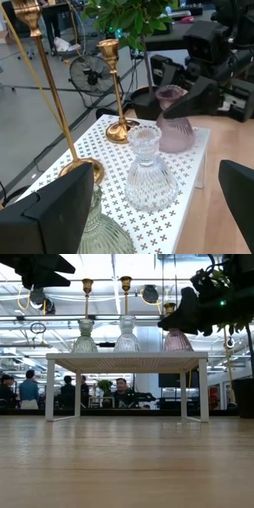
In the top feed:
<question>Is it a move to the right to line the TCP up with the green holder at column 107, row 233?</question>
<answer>no</answer>
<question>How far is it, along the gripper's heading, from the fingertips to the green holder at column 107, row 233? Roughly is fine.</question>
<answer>63 mm</answer>
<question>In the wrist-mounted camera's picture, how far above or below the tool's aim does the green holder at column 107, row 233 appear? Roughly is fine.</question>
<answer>101 mm down</answer>
